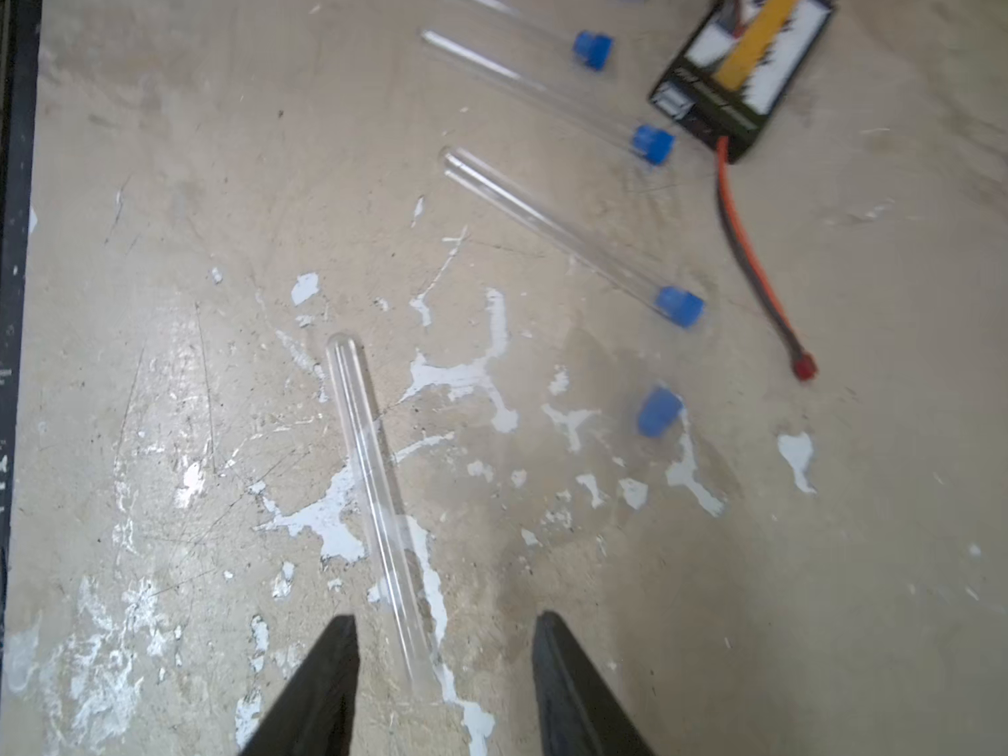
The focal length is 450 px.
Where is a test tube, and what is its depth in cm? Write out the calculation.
Position in the image: (627, 271)
Edge pixels: (442, 151), (698, 317)
Span in pixels = √((698 - 442)² + (317 - 151)²) = 305 px
Physical span ≈ 16.3 cm
Distance from the camera = focal length × physical span / span in pixels = 450 × 16.3 / 305 = 24.0 cm
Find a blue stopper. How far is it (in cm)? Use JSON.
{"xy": [591, 46], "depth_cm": 26.7}
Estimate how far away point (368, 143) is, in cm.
24.8
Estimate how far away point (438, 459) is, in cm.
21.6
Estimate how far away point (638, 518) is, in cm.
22.3
